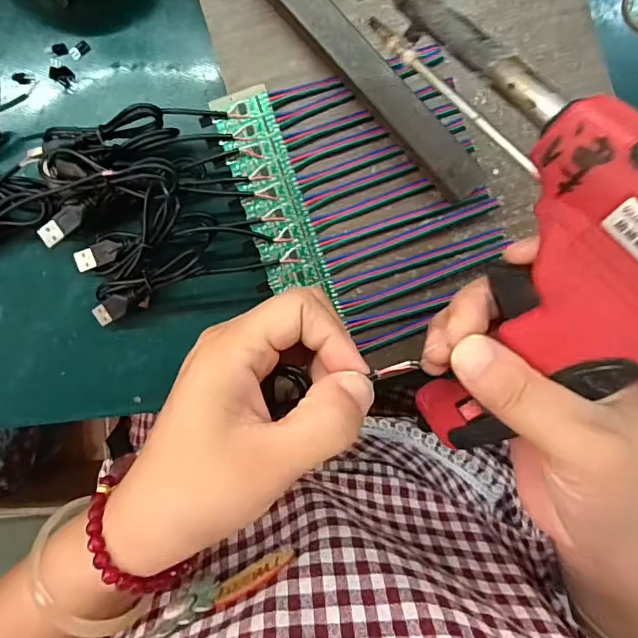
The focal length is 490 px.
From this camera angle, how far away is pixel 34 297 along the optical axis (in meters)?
0.289

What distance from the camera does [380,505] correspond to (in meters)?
0.293

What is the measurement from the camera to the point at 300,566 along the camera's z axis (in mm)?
229

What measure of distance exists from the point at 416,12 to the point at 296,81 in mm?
86

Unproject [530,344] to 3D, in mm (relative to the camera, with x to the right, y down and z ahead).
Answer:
(78, 8, 193)

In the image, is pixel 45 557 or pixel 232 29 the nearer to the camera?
pixel 45 557

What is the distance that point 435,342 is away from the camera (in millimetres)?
206

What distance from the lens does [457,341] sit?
0.656ft

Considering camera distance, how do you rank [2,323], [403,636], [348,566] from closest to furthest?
[403,636], [348,566], [2,323]

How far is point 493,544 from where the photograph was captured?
0.283 metres

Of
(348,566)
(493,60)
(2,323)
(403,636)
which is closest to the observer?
(493,60)

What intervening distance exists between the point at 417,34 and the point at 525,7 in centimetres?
10.6

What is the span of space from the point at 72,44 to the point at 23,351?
0.193m

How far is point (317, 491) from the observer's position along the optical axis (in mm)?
273

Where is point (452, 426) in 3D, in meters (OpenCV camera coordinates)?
(0.059, 0.047, 0.239)

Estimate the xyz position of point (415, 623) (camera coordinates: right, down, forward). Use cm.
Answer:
(3.5, 11.6, 20.8)

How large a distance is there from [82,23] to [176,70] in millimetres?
66

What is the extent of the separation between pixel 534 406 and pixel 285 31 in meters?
0.220

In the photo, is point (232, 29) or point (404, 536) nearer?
point (232, 29)

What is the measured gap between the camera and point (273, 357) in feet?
0.629

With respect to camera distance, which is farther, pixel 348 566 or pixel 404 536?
pixel 404 536

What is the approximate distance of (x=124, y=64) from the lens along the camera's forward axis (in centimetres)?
27.3

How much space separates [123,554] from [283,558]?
76mm
